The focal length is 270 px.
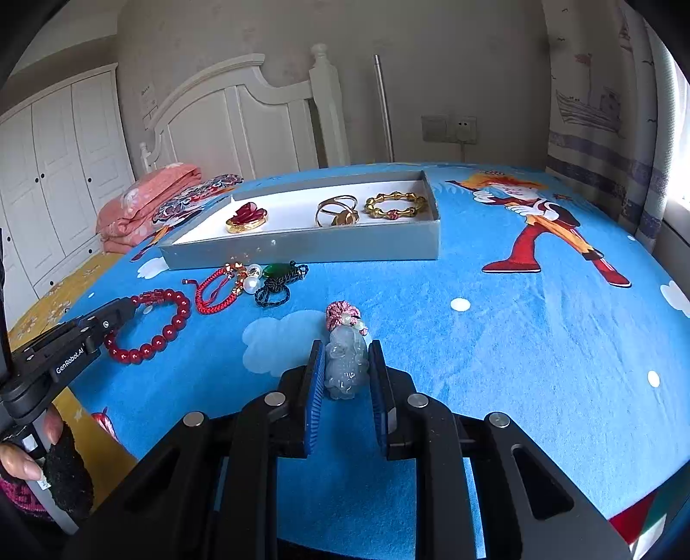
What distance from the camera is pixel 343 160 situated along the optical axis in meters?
0.841

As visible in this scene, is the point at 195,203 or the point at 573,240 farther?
the point at 195,203

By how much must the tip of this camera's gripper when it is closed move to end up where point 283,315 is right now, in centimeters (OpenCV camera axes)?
(-4.3, -1.7, 4.2)

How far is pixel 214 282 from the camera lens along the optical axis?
0.725ft

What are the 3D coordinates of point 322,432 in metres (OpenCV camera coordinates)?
(-0.011, 0.064, 0.102)

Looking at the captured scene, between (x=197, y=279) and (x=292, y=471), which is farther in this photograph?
(x=197, y=279)

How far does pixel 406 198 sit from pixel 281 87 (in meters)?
0.824

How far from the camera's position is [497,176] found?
38.9 cm

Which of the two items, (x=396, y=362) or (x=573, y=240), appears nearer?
(x=396, y=362)

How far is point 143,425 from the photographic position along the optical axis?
0.105 metres

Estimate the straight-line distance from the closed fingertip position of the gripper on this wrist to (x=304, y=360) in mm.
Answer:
26

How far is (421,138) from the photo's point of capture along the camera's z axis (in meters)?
0.735

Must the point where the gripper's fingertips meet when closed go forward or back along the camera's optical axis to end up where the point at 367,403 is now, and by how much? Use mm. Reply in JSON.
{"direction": "back", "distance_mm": 18}

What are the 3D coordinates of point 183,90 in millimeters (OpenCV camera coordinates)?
(-806, -955, 854)

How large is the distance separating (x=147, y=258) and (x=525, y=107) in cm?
98.6

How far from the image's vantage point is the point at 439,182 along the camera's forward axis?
0.373 metres

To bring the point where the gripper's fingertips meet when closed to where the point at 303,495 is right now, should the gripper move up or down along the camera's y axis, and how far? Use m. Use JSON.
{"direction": "down", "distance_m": 0.045}

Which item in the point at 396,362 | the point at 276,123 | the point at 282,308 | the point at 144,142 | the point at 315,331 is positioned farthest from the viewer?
the point at 144,142

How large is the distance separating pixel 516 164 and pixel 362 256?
0.760 metres

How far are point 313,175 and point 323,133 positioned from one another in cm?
40.2

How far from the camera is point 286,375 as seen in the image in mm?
94

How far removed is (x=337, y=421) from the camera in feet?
0.347

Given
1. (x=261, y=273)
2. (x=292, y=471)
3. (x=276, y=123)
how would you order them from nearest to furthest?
(x=292, y=471) → (x=261, y=273) → (x=276, y=123)

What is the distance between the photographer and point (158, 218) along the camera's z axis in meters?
0.710

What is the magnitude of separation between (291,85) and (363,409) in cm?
100.4

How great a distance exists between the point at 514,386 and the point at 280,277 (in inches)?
6.63

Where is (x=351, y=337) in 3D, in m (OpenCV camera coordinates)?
(0.002, 0.025, 0.124)
